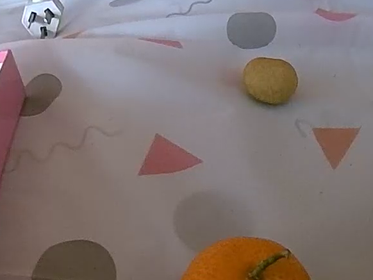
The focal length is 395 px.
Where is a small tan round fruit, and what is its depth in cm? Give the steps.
Position in the image: (270, 81)
Edge pixels: (242, 79), (297, 84)
Apparent size = sqrt((297 - 242)**2 + (84 - 79)**2) = 55 px
Actual size ~ 2.8 cm
Distance from the camera = focal length * actual size / apparent size = 395 * 2.8 / 55 = 20.1 cm
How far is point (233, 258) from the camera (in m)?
0.103
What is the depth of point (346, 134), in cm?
18.8
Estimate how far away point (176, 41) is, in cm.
22.2
